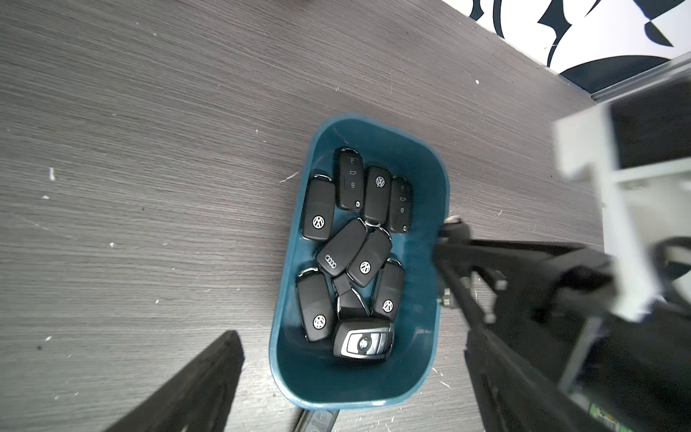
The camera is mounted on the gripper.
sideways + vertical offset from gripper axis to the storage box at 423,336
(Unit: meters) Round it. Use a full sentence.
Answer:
The in-plane displacement from the gripper axis to the storage box at 423,336 amounts to 0.08 m right and 0.14 m down.
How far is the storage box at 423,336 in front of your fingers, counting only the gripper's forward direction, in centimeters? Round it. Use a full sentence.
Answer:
Moving straight along its axis, the tool tip reaches the level of the storage box at 423,336 after 11 cm.
